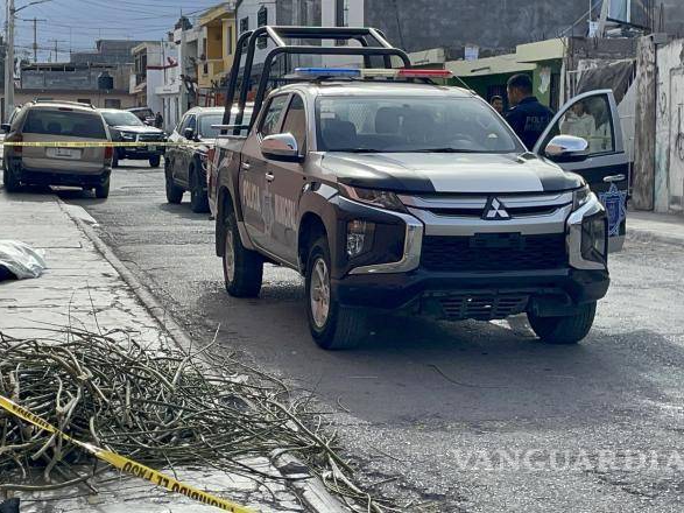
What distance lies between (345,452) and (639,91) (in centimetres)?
1692

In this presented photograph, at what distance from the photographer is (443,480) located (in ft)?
19.7

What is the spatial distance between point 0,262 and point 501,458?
6864 mm

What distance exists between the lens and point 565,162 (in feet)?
36.7

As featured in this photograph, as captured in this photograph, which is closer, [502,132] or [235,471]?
[235,471]

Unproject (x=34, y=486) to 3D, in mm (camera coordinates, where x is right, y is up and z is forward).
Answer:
(-1268, -949, 5464)

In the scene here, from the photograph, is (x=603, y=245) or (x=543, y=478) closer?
(x=543, y=478)

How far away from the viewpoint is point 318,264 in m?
9.00

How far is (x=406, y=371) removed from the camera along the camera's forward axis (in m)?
8.34

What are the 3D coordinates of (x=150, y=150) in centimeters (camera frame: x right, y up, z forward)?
(-535, 295, 3720)

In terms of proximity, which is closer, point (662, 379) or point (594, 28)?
point (662, 379)

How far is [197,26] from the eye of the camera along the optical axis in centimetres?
7653

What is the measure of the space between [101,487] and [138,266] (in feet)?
27.6

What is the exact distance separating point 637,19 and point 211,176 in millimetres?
22035

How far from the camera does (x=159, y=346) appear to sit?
8.65 metres

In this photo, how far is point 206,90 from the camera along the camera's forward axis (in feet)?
225

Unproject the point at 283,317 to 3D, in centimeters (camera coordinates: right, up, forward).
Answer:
(-46, -48, 1048)

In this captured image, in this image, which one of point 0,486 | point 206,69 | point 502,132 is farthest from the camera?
point 206,69

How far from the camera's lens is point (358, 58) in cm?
4325

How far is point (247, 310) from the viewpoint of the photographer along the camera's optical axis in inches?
427

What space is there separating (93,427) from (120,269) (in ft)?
23.3

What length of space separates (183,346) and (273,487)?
3.15 m

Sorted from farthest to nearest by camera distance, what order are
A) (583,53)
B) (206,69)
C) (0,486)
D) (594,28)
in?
1. (206,69)
2. (594,28)
3. (583,53)
4. (0,486)
